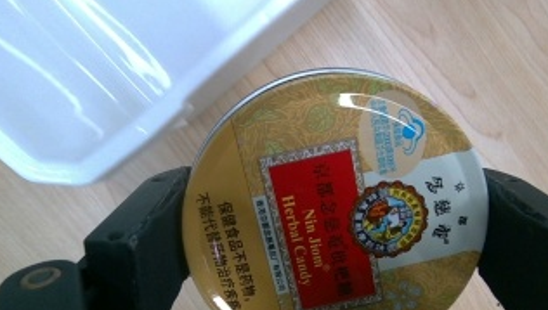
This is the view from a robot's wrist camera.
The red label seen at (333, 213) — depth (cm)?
7.4 cm, roughly.

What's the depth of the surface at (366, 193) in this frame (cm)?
About 7.4 cm.

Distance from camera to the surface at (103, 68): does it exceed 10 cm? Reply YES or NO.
YES.

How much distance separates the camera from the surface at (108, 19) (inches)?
9.2 in from the camera.

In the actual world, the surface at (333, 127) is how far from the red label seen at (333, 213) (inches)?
Best guess: 0.7 in.

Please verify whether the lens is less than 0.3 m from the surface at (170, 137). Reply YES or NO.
YES.

